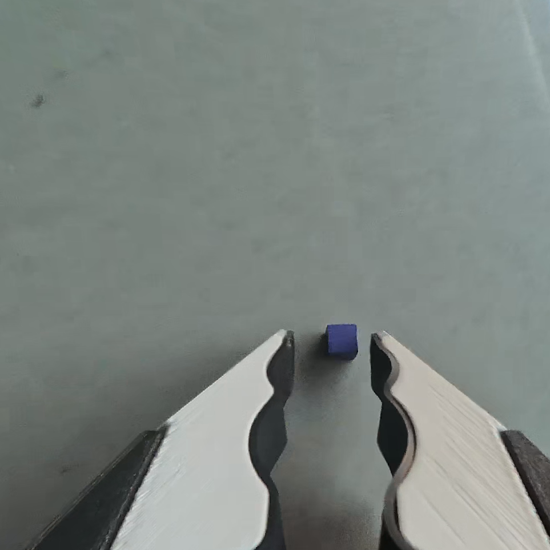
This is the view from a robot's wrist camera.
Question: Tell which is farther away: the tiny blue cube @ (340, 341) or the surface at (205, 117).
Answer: The surface at (205, 117)

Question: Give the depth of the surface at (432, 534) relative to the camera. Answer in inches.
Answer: 2.4 in

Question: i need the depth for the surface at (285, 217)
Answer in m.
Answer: 0.179 m

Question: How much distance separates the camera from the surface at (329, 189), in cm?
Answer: 18.2 cm

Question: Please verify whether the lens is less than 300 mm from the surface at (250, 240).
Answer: Yep

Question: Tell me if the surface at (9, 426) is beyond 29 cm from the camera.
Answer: Nope

